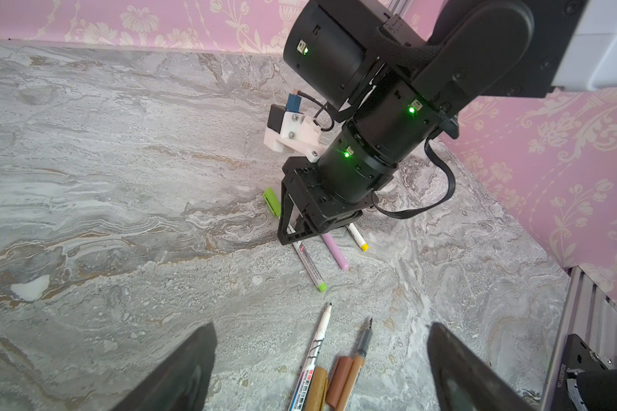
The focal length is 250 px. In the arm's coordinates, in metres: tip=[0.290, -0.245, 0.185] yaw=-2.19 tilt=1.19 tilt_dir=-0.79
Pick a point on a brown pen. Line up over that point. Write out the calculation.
Brown pen: at (360, 356)
Spot straight below the gripper: (242, 383)
Gap right in the picture ≈ 0.112 m
Gap up in the picture ≈ 0.022 m
Picture right, in the arm's axes = (cos(yaw), sin(yaw)) = (cos(-2.19), sin(-2.19)) = (-0.580, -0.814)
Picture up, in the arm's axes = (-sin(yaw), cos(yaw)) = (0.814, -0.580)
Move = gap right × picture right + gap up × picture up = 0.112 × (-0.580, -0.814) + 0.022 × (0.814, -0.580) = (-0.047, -0.104) m
Goal = tip + move = (0.290, -0.245) + (-0.047, -0.104) = (0.243, -0.349) m
Distance to move = √((-0.047)² + (-0.104)²) = 0.114 m
Lined up before moving (within 0.02 m)? 0.114 ≥ 0.02, so no
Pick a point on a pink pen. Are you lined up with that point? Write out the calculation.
Pink pen: at (333, 248)
Spot straight below the gripper: (242, 383)
Gap right in the picture ≈ 0.088 m
Gap up in the picture ≈ 0.134 m
Picture right, in the arm's axes = (cos(yaw), sin(yaw)) = (cos(-2.19), sin(-2.19)) = (-0.580, -0.814)
Picture up, in the arm's axes = (-sin(yaw), cos(yaw)) = (0.814, -0.580)
Move = gap right × picture right + gap up × picture up = 0.088 × (-0.580, -0.814) + 0.134 × (0.814, -0.580) = (0.058, -0.149) m
Goal = tip + move = (0.290, -0.245) + (0.058, -0.149) = (0.348, -0.394) m
Distance to move = √(0.058² + (-0.149)²) = 0.160 m
Lined up (within 0.02 m)? 0.160 ≥ 0.02, so no
